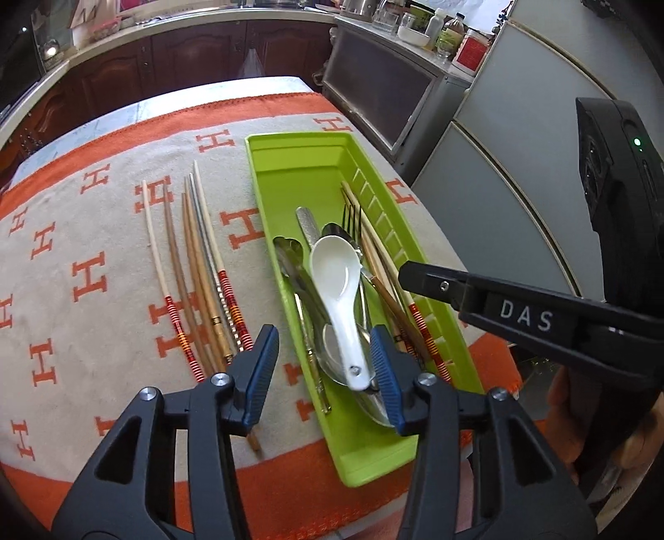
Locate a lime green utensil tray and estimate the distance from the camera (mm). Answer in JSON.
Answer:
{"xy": [291, 175], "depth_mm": 269}

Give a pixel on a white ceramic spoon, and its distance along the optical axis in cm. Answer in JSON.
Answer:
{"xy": [336, 274], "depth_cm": 19.8}

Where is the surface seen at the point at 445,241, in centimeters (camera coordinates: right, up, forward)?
(13.9, 2.3, 27.4)

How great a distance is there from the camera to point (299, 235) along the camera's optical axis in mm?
232

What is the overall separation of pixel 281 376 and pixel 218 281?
0.292 feet

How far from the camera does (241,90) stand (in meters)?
0.368

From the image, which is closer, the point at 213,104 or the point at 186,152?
the point at 186,152

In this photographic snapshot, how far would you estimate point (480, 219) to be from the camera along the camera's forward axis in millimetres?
535

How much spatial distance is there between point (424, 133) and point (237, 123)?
54.6cm

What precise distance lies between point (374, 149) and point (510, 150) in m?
0.346

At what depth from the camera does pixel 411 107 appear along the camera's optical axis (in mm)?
600

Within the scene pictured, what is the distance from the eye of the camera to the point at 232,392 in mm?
74

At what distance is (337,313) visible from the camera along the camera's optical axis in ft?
0.591

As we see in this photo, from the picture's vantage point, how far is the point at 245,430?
6.5 cm

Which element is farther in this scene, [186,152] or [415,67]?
[415,67]

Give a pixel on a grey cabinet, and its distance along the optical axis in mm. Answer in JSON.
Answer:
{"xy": [386, 96], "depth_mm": 668}

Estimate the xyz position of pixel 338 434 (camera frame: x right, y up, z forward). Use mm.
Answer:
(9, -126, 154)

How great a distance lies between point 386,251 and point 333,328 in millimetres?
90

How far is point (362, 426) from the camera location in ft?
0.524

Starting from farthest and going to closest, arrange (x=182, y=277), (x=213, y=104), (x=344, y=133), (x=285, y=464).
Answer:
(x=213, y=104) → (x=344, y=133) → (x=182, y=277) → (x=285, y=464)
